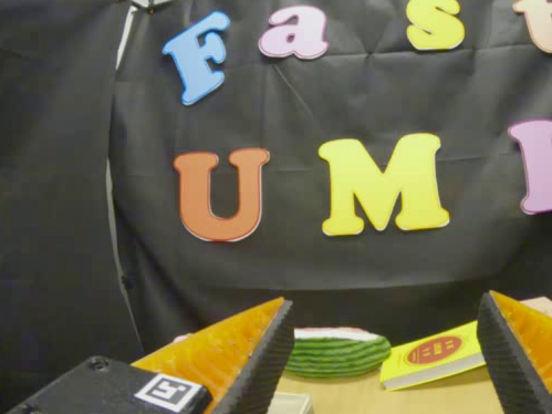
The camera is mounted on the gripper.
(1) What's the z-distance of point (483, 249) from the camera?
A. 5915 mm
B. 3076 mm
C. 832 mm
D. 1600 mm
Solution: C.
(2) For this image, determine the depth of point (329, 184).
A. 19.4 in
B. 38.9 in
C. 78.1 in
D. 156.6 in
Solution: B.
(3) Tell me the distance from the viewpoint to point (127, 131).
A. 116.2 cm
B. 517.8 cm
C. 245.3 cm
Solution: A.
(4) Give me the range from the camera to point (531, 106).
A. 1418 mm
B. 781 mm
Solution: B.
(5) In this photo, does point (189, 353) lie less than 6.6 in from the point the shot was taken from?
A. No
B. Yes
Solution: B.
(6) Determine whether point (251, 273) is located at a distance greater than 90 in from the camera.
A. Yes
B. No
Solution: B.
